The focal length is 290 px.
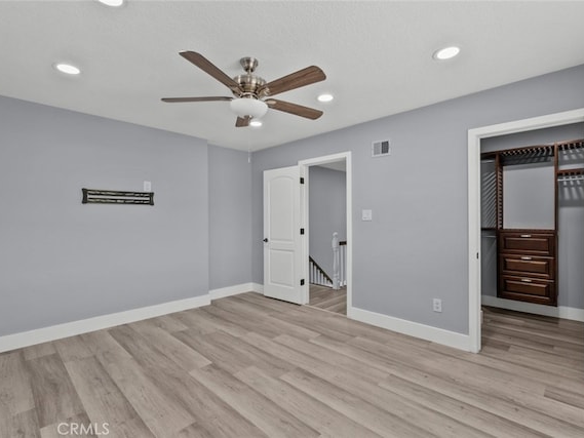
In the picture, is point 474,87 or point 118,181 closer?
point 474,87

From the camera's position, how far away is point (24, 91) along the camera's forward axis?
2.89 m

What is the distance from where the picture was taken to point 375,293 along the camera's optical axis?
3580mm

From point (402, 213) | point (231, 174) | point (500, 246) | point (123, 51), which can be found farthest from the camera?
point (231, 174)

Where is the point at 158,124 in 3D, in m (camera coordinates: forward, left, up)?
(3.86, 1.74, 1.23)

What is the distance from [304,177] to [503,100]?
2601mm

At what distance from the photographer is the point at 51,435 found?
1805 mm

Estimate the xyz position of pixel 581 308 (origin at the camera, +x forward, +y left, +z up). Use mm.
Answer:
(3506, -3540, -1093)

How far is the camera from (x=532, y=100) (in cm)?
253

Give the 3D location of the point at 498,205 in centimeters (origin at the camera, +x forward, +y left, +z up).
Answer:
(409, -293, 19)

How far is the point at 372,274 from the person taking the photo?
3612mm

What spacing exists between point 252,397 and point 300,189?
9.73 ft

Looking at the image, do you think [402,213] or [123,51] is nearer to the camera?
[123,51]

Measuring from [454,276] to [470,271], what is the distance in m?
0.17

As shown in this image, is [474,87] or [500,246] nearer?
[474,87]

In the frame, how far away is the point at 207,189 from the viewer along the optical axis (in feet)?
15.2

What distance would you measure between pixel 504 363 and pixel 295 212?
9.92 ft

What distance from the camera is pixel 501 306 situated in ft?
13.6

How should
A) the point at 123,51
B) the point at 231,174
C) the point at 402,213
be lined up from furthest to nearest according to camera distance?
the point at 231,174 > the point at 402,213 > the point at 123,51

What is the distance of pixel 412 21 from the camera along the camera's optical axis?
1.81 meters

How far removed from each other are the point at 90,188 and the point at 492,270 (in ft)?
18.2

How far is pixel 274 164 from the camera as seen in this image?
494cm

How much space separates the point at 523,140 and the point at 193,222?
484 centimetres
